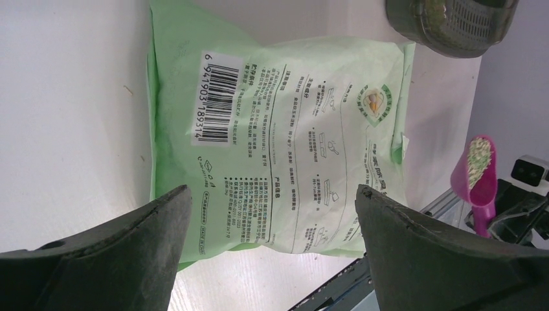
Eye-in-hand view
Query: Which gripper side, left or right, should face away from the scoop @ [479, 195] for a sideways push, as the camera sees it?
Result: left
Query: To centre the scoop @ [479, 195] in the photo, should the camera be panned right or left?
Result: right
